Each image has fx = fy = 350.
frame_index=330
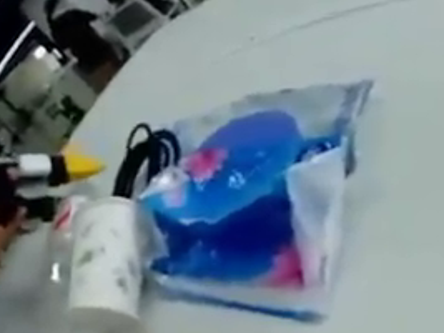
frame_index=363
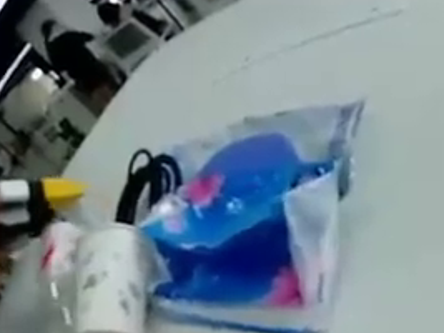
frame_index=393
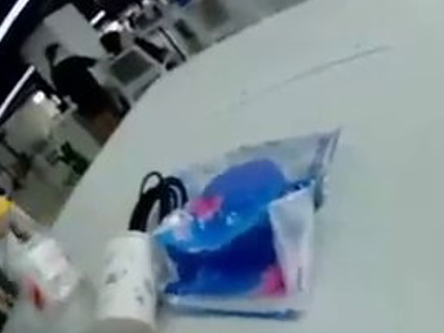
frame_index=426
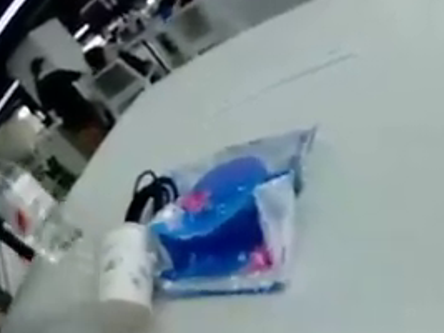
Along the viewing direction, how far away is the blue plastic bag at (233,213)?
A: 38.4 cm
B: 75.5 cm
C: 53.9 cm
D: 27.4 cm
D
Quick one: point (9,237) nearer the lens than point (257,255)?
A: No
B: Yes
A
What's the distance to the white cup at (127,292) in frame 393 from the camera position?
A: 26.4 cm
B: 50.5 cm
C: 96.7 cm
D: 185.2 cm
A
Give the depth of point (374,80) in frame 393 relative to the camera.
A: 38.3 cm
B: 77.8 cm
A
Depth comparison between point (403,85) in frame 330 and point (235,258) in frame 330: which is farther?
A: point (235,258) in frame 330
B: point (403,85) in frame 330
B
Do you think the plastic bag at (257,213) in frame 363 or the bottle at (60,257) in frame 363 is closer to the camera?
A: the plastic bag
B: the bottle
A
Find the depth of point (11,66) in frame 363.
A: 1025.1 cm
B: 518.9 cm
B
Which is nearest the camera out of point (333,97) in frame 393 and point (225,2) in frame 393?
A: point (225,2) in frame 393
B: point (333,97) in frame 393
B
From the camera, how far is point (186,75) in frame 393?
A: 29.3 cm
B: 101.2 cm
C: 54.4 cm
B
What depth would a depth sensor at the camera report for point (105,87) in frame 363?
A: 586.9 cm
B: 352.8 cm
B
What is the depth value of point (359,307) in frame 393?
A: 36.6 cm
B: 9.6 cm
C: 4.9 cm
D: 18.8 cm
D
